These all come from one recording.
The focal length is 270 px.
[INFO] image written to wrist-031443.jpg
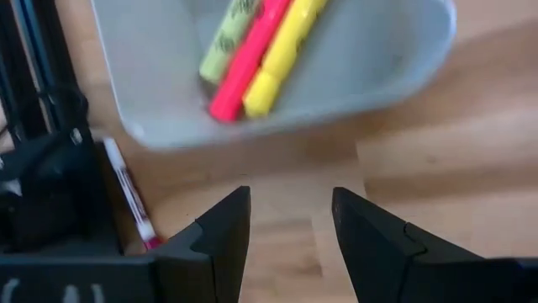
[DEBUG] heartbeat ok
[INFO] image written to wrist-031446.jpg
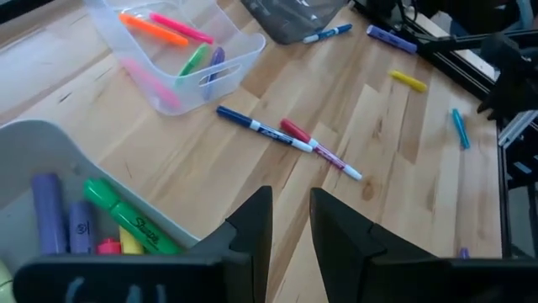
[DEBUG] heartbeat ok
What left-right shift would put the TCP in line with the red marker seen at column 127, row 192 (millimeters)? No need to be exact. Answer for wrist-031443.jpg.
left: 132
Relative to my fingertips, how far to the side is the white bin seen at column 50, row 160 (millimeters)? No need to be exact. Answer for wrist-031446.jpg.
left: 196
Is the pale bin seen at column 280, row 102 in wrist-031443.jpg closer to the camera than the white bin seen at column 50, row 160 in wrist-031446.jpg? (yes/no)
yes
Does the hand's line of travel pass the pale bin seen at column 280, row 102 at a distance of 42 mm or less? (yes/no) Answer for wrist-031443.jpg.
yes
